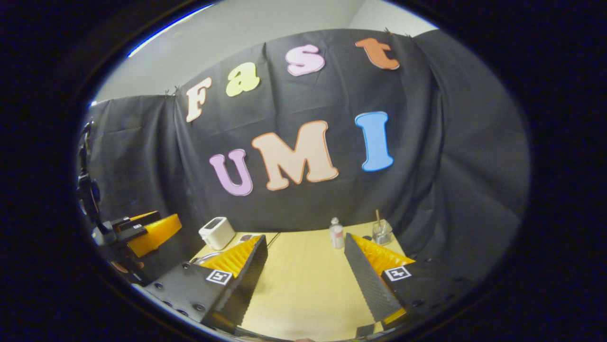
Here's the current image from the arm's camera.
Which is the more distant of pixel (205, 223) and pixel (291, 280)? Tell me briefly.
Farther: pixel (205, 223)
Give the depth of pixel (352, 152) relative to the camera. A rough figure will do. Tell me briefly.
Roughly 717 mm.
How far is pixel (378, 125) from me, looking through this camera? A rough figure will do. Answer in a sentence.
It's roughly 656 mm from the lens.
So how far away from us is pixel (326, 180) in this picture? A rough figure will do. Answer in a sentence.
The depth is 767 mm.
How far does the camera sit from pixel (361, 170)? A rough figure will do. Answer in a sentence.
I'd say 736 mm.
Find the distance between pixel (393, 194) and the camera. A rough figure will do. Tell me briefly.
741 mm or so.
